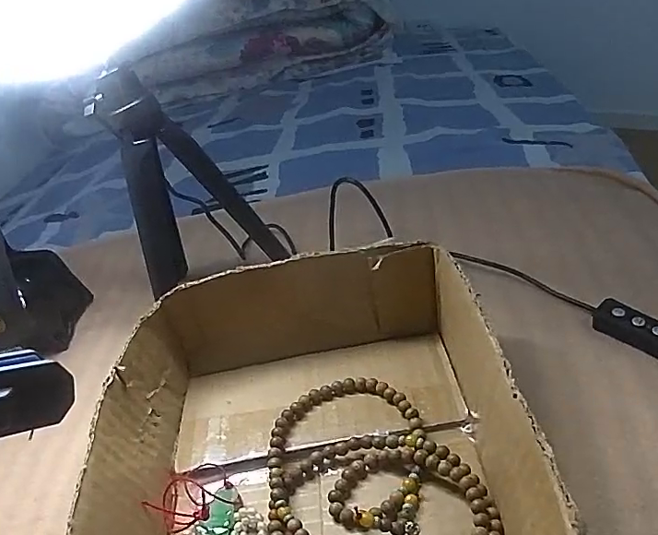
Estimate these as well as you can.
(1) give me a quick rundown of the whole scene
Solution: An open cardboard box sits on a tan surface, holding strings of brown beads plus a green piece with red cord and some small pale beads. Behind it is blue and white patterned fabric with a folded floral cloth on top. A bright light glares at the upper left above black stand legs, and a black cable runs behind the box to a small controller with buttons on the right.
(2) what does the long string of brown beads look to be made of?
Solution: The brown beads look like wood.
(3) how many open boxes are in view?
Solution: There is one open box.
(4) Which of these is closer to the viewer: the green pendant @ 221,525 or the spot at 252,428? Answer in a sentence.
Solution: The green pendant @ 221,525 is nearer the lens.
